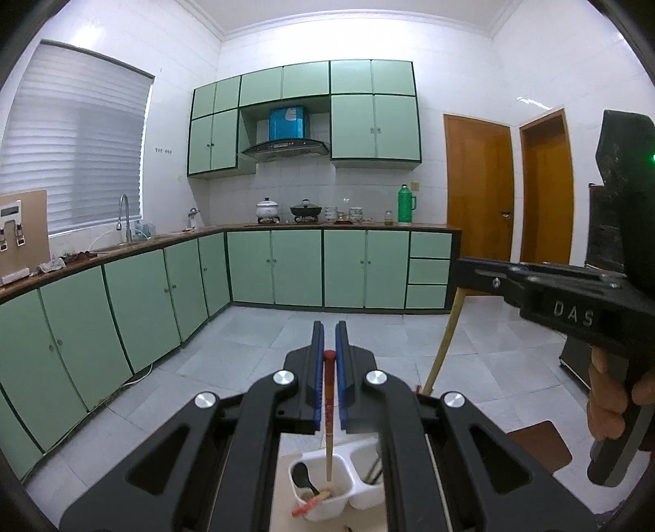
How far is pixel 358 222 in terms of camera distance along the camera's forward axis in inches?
84.73

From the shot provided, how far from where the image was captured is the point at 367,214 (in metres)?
2.529

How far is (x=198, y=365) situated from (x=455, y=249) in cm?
214.4

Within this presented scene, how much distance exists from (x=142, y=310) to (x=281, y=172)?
1968 mm

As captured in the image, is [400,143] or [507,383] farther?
[400,143]

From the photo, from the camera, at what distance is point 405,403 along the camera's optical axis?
0.207ft

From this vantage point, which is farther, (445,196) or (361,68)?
(445,196)

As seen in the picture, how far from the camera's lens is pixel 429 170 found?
7.610ft

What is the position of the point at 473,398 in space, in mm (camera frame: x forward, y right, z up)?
(1045, 771, -693)

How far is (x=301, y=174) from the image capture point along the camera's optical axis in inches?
99.42

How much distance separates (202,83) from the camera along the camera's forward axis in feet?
6.909

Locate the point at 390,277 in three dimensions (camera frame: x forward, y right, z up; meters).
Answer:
(2.096, 0.521, -0.077)

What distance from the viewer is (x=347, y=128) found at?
192.9cm

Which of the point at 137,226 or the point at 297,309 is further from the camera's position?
the point at 297,309

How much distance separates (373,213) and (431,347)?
146.7 centimetres

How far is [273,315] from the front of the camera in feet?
7.234

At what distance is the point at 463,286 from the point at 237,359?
160.9 cm

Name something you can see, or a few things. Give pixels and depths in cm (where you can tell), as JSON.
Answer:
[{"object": "red-topped chopstick", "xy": [328, 409]}, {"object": "brown seat", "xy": [540, 446]}, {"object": "white two-part holder", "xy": [364, 497]}, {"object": "red-tipped chopstick", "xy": [307, 508]}, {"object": "black spoon", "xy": [305, 477], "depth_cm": 23.7}]
